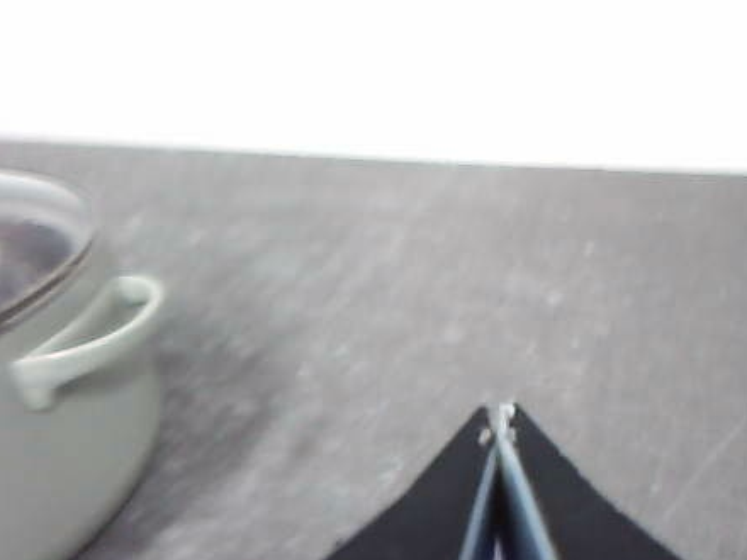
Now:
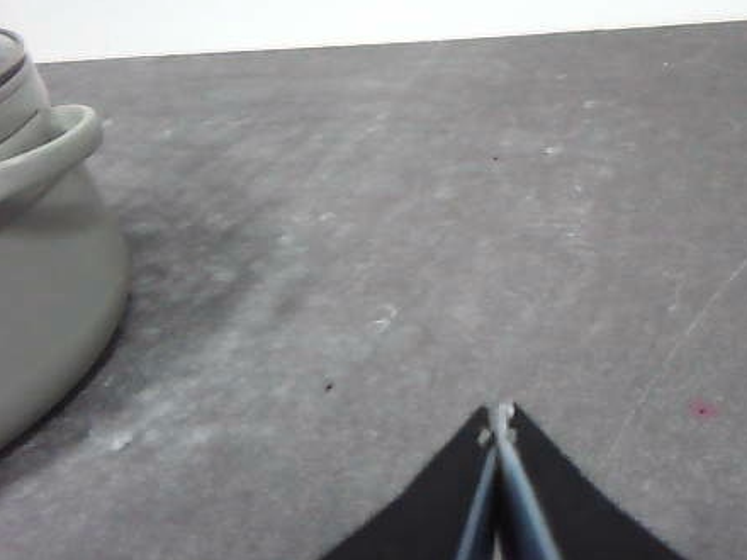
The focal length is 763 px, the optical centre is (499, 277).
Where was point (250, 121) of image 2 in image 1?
[272, 234]
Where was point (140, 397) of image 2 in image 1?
[164, 537]
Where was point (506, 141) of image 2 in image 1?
[511, 284]
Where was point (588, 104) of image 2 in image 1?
[588, 250]
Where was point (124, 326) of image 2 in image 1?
[152, 461]
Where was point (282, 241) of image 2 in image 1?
[300, 375]
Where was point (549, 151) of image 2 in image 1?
[550, 299]
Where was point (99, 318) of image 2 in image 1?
[135, 462]
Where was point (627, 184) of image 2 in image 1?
[620, 344]
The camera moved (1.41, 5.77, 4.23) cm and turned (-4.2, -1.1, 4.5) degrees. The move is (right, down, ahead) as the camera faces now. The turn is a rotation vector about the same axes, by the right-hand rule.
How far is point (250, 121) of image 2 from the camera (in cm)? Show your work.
Match in image 1: (272, 234)
Lens distortion: small
With the camera's turn undone = (272, 234) rotated by (4.2, 1.1, -4.5) degrees = (282, 195)
Parallax in y = 195 - 121 = 74 px
Pixels from centre = 195 - 277 = -82 px
Depth = (focal length * move down - pixels from centre * move ahead) / parallax = (763 * 5.77 - (-82) * 4.23) / 74 = (4402.51 - (-346.86)) / 74 = 4749.37 / 74 = 64.2 cm
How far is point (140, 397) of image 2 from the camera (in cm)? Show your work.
Match in image 1: (164, 537)
Lens distortion: small
With the camera's turn undone = (164, 537) rotated by (4.2, 1.1, -4.5) degrees = (207, 498)
Parallax in y = 498 - 397 = 101 px
Pixels from centre = 498 - 277 = 221 px
Depth = (focal length * move down - pixels from centre * move ahead) / parallax = (763 * 5.77 - 221 * 4.23) / 101 = (4402.51 - 934.83) / 101 = 3467.68 / 101 = 34.3 cm
